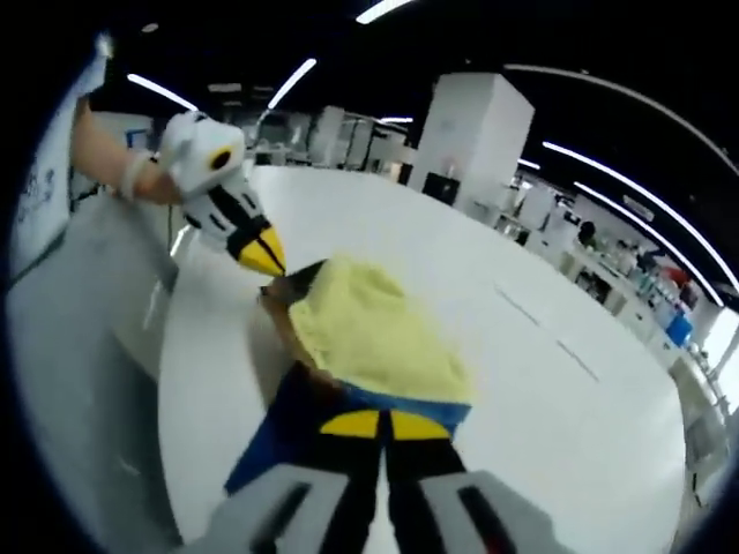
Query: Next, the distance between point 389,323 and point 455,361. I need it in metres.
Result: Approx. 0.071 meters
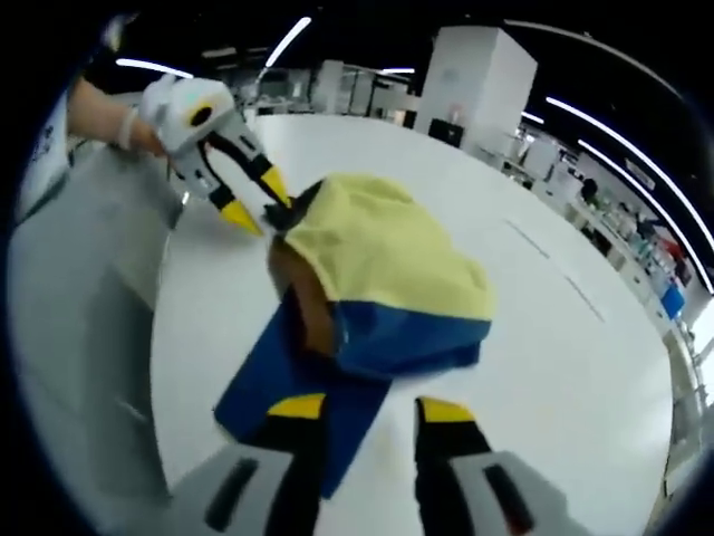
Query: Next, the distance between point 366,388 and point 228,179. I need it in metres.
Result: Approx. 0.423 meters
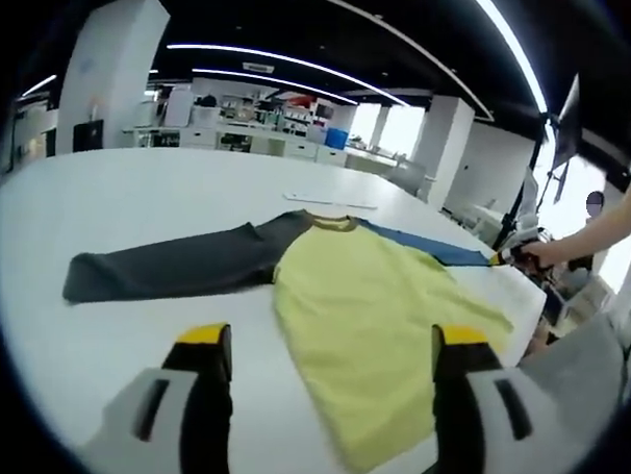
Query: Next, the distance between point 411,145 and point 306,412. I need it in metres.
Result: Approx. 6.075 meters
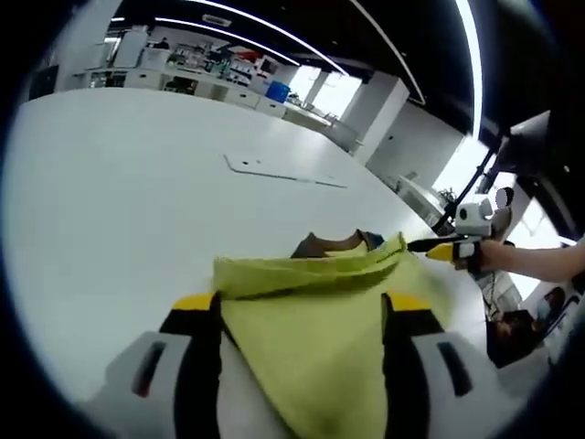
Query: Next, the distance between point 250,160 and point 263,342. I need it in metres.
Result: Approx. 0.294 meters
